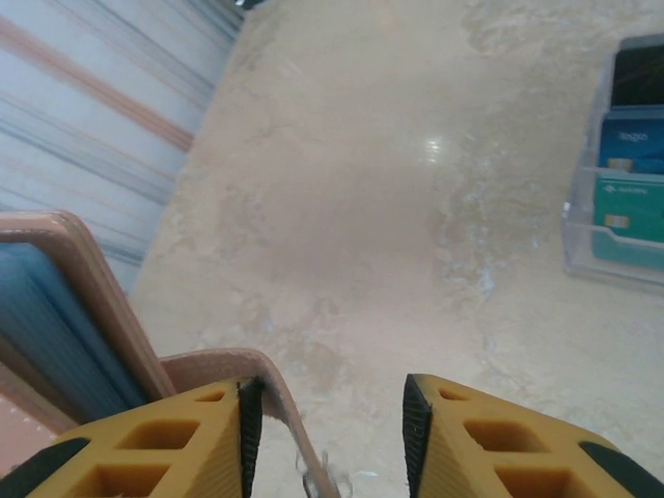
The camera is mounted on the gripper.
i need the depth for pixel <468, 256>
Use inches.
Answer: 12.4 in, roughly.
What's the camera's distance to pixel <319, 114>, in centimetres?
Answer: Maybe 49.3 cm.
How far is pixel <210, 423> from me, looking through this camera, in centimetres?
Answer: 6.9 cm.
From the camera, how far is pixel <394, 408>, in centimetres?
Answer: About 31.0 cm from the camera.
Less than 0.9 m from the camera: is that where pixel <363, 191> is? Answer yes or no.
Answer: yes
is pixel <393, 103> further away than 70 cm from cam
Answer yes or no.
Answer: no
